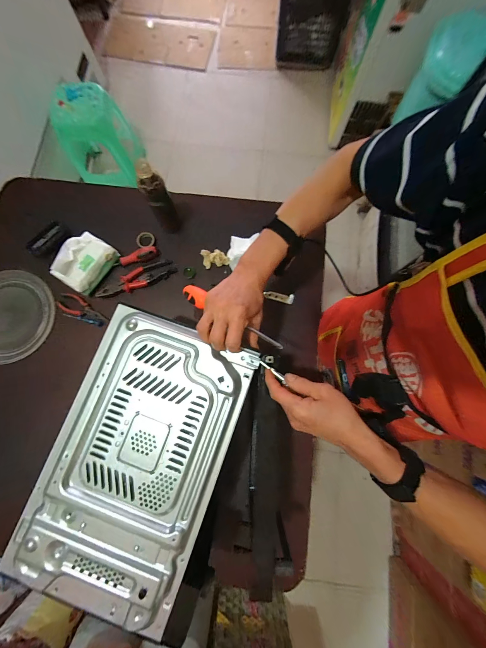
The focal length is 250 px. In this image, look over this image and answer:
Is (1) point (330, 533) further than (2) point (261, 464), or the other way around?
(1) point (330, 533)

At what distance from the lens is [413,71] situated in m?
1.216

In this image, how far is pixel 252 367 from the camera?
0.408m

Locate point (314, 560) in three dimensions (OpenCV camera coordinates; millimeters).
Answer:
(312, 1032, 1090)

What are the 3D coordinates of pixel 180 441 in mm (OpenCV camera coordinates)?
(-95, 180, 382)

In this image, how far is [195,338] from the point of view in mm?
413

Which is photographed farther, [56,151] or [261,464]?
[56,151]

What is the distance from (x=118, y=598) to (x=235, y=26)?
2.854 meters

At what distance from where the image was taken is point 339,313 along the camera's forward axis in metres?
0.556

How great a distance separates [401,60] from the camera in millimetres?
1174

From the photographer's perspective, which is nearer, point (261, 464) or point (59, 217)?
point (261, 464)

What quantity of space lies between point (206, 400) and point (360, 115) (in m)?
1.740

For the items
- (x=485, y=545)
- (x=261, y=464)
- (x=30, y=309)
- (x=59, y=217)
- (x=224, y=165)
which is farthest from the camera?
(x=224, y=165)

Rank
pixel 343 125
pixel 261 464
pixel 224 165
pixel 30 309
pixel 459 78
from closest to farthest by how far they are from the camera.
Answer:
1. pixel 261 464
2. pixel 30 309
3. pixel 459 78
4. pixel 343 125
5. pixel 224 165

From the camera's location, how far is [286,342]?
665 mm

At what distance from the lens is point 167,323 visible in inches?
16.68

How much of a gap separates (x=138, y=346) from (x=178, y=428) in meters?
0.145

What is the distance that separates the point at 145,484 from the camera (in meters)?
0.373

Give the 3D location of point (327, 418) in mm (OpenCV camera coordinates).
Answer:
(112, 126, 331)

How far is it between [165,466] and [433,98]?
1530 mm

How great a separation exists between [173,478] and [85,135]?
1.569m

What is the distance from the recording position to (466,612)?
0.824m

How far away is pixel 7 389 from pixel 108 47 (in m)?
2.154
